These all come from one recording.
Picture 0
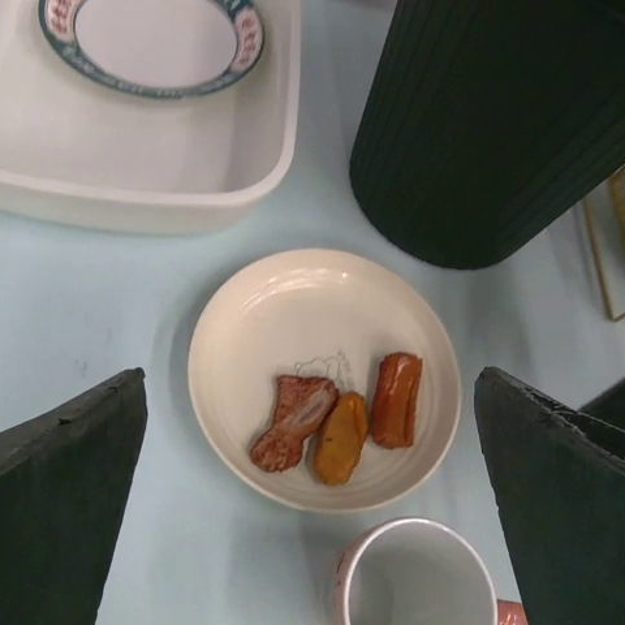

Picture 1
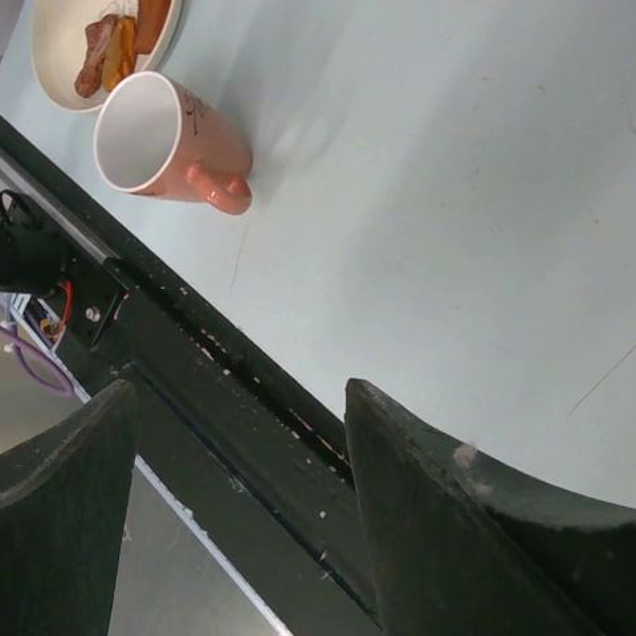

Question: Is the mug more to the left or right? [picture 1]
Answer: left

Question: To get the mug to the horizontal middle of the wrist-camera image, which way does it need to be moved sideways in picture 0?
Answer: left

